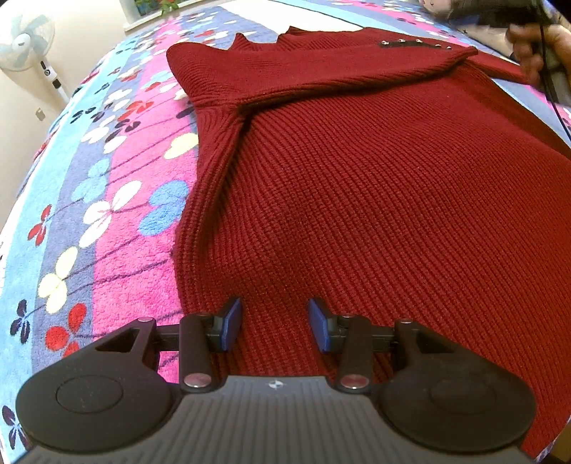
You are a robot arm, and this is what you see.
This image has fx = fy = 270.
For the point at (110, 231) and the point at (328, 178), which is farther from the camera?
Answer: point at (110, 231)
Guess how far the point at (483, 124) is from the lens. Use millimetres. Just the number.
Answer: 190
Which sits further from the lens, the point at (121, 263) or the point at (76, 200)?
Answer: point at (76, 200)
